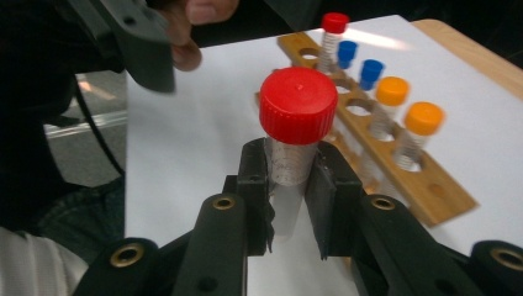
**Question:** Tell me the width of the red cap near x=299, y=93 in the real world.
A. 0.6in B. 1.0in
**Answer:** A.

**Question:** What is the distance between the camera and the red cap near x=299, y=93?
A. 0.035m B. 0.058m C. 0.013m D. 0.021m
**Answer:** B.

